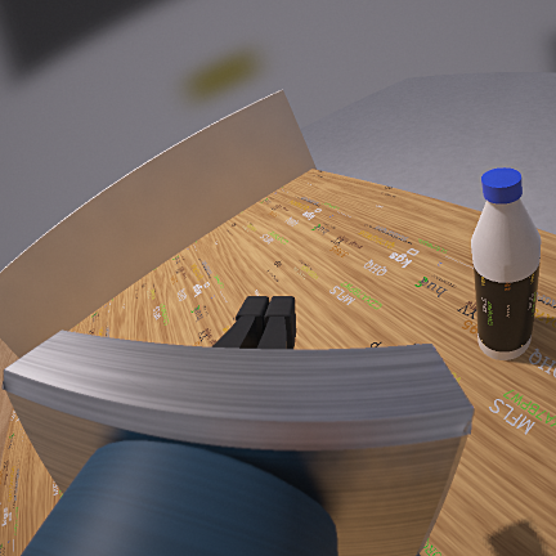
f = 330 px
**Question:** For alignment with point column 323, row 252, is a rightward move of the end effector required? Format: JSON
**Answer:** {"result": true}

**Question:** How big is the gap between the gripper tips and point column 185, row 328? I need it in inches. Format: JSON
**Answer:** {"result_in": 17.1}

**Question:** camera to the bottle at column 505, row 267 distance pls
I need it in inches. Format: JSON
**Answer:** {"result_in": 8.4}

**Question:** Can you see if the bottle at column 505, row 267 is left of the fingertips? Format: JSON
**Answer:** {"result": false}

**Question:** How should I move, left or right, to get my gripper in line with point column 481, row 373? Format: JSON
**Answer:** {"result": "right"}

